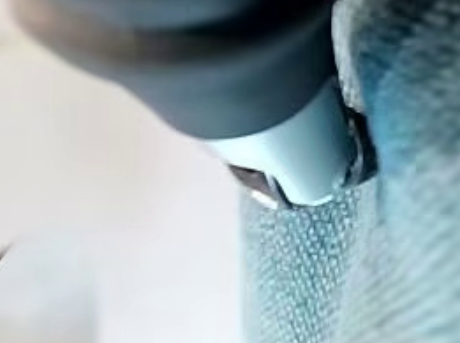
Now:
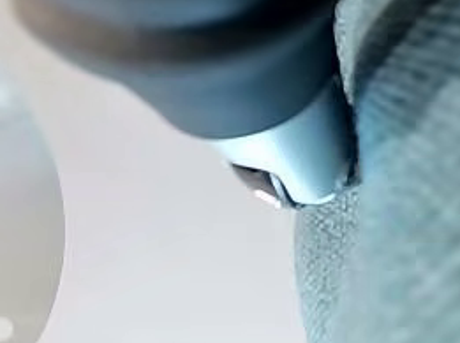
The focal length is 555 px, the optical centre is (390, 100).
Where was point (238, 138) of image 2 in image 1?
on the gripper
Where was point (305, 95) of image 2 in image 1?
on the gripper
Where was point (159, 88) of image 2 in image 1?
on the gripper
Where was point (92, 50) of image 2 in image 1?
on the gripper
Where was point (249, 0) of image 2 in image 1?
on the gripper
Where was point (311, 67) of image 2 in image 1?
on the gripper
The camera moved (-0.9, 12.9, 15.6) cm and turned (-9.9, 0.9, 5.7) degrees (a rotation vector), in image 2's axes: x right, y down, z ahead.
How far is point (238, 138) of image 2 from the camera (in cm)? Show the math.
Same point in image 1: it moves with the camera, so can't triangulate
Depth by eye ≈ 9.5 cm
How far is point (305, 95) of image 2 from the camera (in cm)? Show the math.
Same point in image 1: it moves with the camera, so can't triangulate
Depth by eye ≈ 8.9 cm
